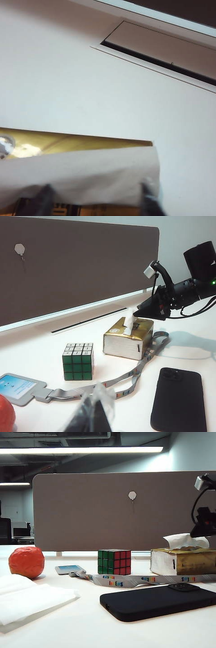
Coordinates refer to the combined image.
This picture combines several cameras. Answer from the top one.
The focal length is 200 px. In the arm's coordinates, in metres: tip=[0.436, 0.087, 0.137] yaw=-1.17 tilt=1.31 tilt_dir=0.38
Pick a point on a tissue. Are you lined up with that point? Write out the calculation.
Tissue: at (66, 173)
Spot straight below the gripper: (96, 201)
Error right in the image ≈ -0.017 m
Error up in the image ≈ 0.008 m
Image right, in the arm's axes = (cos(yaw), sin(yaw)) = (cos(-1.17), sin(-1.17)) = (0.390, -0.921)
Image up, in the arm's axes = (-sin(yaw), cos(yaw)) = (0.921, 0.390)
Move = error right × image right + error up × image up = -0.017 × (0.390, -0.921) + 0.008 × (0.921, 0.390) = (0.001, 0.019) m
Goal = tip + move = (0.436, 0.087) + (0.001, 0.019) = (0.437, 0.106) m
Length of the move = √(0.001² + 0.019²) = 0.019 m
Lined up (within 0.02 m)? 0.019 < 0.02, so yes
